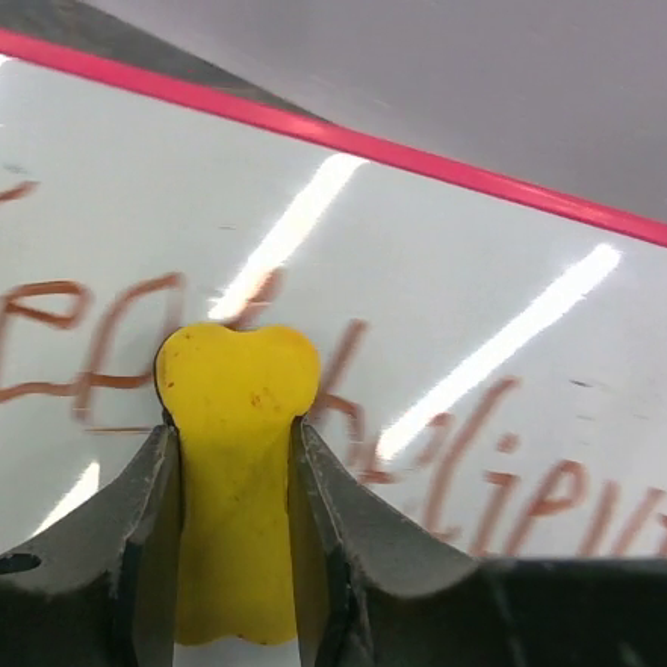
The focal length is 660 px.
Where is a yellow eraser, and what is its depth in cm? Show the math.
Position in the image: (236, 378)
Endpoints: (238, 331), (238, 635)
Size in pixels = 635 - 331 = 304 px
Physical size ≈ 6.5 cm
Depth = focal length × physical size / size in pixels = 660 × 6.5 / 304 = 14.1 cm
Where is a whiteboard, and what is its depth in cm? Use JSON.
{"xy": [607, 393], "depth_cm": 17.4}
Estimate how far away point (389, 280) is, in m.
0.170
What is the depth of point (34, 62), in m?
0.162
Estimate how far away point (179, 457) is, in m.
0.132
